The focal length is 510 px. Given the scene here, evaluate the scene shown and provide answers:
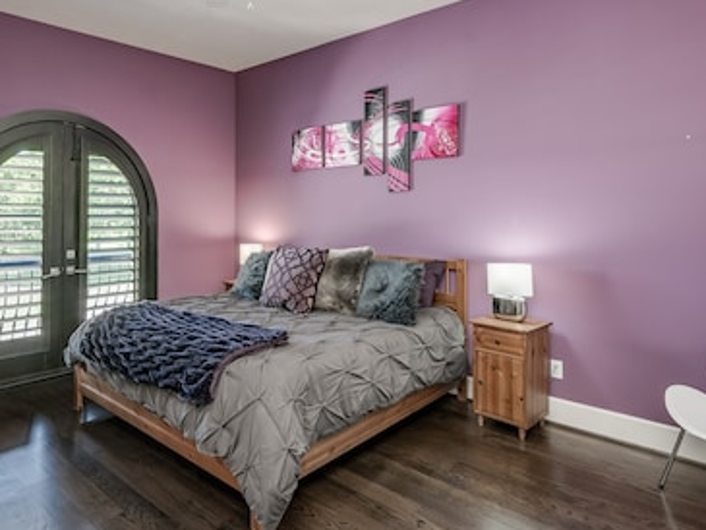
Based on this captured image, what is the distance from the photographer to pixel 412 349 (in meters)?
3.36

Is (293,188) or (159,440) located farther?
(293,188)

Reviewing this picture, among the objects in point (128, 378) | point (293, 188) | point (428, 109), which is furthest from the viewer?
point (293, 188)

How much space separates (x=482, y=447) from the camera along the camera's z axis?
3293 mm

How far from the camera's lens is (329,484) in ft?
9.12

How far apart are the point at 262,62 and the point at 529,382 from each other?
391 centimetres

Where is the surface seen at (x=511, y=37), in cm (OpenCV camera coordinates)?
(111, -163, 359)

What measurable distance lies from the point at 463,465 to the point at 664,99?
242 centimetres

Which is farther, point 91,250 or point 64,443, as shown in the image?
point 91,250

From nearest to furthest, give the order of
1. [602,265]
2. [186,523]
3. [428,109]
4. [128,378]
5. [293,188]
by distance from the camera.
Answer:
[186,523]
[128,378]
[602,265]
[428,109]
[293,188]

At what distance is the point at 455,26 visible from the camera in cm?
381

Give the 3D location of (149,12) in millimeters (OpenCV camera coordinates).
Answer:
(-1627, -2019, 3672)

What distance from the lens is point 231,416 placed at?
2.40 metres

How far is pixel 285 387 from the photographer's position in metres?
2.43

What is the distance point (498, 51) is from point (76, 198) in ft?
11.8

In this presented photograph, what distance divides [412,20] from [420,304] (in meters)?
2.29

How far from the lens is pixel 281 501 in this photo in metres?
2.30

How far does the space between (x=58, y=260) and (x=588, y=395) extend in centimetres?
407

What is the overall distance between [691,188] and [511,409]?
5.44 feet

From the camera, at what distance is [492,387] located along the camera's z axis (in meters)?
3.47

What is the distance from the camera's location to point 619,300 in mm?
3378

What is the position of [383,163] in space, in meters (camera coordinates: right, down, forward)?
(0.24, -0.89, 4.33)

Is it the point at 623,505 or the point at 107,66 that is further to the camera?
the point at 107,66
